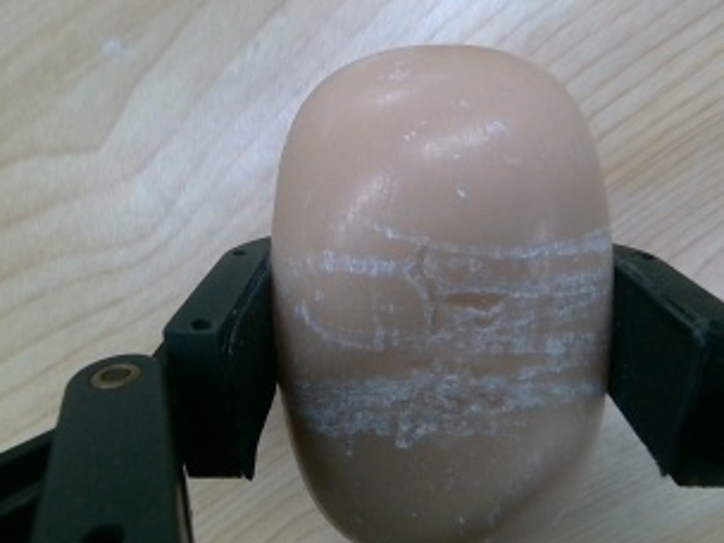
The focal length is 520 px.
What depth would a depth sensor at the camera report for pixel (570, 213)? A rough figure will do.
Its depth is about 3 inches.
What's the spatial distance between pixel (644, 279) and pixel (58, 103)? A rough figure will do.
5 inches
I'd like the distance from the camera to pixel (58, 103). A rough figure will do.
Maybe 5 inches.
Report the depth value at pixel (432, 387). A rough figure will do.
Looks like 3 inches.
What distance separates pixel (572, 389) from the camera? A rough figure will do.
3 inches.
